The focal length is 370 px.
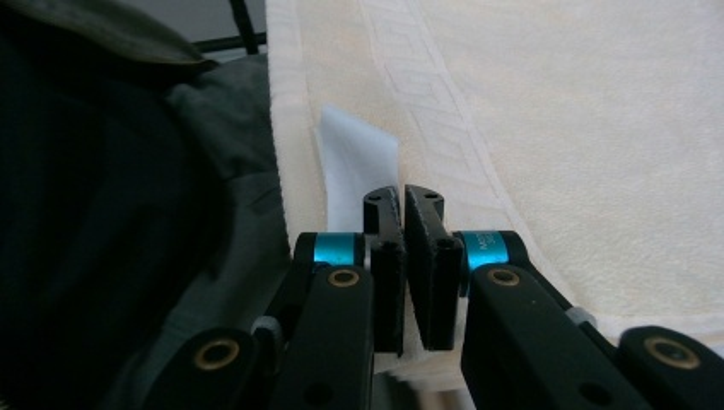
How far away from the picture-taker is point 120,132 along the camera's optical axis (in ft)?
0.801

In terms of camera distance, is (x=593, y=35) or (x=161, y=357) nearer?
(x=161, y=357)

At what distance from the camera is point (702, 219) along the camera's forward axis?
18.5cm

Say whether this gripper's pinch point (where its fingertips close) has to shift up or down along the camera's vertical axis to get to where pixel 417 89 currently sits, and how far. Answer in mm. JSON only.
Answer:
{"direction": "up", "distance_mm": 79}

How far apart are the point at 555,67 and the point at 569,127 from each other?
0.053 m

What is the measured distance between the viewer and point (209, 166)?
309 millimetres

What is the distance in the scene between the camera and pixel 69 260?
19.3cm

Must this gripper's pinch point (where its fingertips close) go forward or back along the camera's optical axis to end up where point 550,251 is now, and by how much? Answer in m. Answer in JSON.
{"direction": "forward", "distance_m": 0.069}

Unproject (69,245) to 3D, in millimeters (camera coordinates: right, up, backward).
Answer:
(-155, -22, -195)

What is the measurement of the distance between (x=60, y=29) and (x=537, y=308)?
1.099ft

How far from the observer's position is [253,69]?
1.258 ft

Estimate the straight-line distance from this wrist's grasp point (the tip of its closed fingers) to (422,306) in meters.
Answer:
0.033

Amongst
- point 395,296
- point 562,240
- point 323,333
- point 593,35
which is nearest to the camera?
point 323,333

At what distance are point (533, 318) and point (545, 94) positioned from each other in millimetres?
219

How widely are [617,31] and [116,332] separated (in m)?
0.375

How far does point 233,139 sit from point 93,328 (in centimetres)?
18.3

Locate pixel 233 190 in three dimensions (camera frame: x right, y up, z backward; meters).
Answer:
(-0.107, 0.012, -0.309)

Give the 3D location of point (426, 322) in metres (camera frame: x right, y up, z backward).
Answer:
(0.015, -0.026, -0.084)

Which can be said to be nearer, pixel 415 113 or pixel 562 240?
pixel 562 240

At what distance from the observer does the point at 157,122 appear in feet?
0.883

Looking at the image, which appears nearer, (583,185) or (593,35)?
(583,185)

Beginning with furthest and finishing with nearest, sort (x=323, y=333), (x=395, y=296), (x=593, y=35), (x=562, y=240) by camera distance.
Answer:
(x=593, y=35), (x=562, y=240), (x=395, y=296), (x=323, y=333)

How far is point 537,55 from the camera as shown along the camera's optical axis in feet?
0.833

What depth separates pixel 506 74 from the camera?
0.806ft

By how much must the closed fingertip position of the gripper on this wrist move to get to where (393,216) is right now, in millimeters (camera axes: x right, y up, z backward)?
(-1, 4, 19)

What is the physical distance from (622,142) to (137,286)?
0.294 metres

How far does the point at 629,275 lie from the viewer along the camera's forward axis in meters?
0.171
